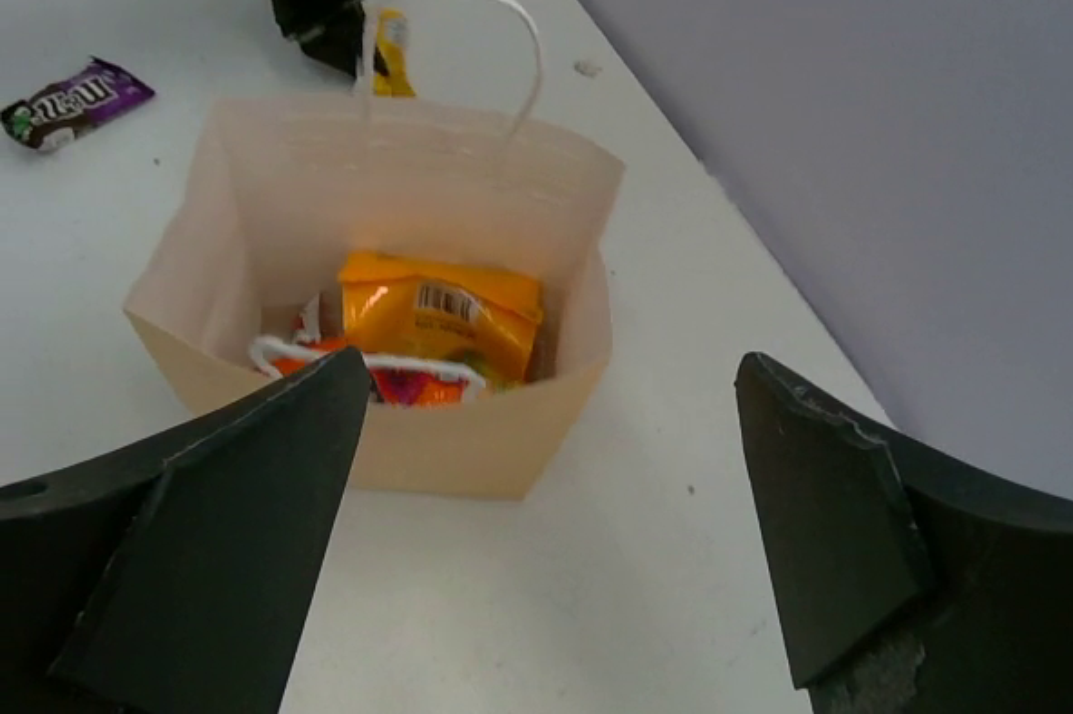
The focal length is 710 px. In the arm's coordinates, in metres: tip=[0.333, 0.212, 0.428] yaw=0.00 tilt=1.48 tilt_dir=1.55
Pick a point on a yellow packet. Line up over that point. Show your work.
Yellow packet: at (432, 310)
Spot straight below the gripper: (408, 637)
Error right in the image ≈ -0.019 m (measured in the arm's xy plane; from this camera angle, the point appears right of the landing spot)
Error up in the image ≈ 0.169 m
Image right, in the arm's axes = (cos(yaw), sin(yaw)) = (cos(0.00), sin(0.00)) = (1.000, 0.000)
Image up, in the arm's axes = (-sin(yaw), cos(yaw)) = (0.000, 1.000)
Move = error right * image right + error up * image up = -0.019 * (1.000, 0.000) + 0.169 * (0.000, 1.000) = (-0.019, 0.169) m
Target = tip + move = (0.333, 0.212) + (-0.019, 0.169) = (0.314, 0.381) m
Length of the move = sqrt((-0.019)^2 + 0.169^2) = 0.170 m
Lined up before the move (within 0.02 m)? 0.170 >= 0.02, so no
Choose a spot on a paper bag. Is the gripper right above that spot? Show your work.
Paper bag: at (303, 180)
Spot straight below the gripper: (408, 637)
Error right in the image ≈ -0.100 m
Error up in the image ≈ 0.198 m
Image right, in the arm's axes = (cos(yaw), sin(yaw)) = (cos(0.00), sin(0.00)) = (1.000, 0.000)
Image up, in the arm's axes = (-sin(yaw), cos(yaw)) = (0.000, 1.000)
Move = error right * image right + error up * image up = -0.100 * (1.000, 0.000) + 0.198 * (0.000, 1.000) = (-0.100, 0.198) m
Target = tip + move = (0.333, 0.212) + (-0.100, 0.198) = (0.233, 0.410) m
Length of the move = sqrt((-0.100)^2 + 0.198^2) = 0.222 m
Lined up (within 0.02 m)? 0.222 >= 0.02, so no
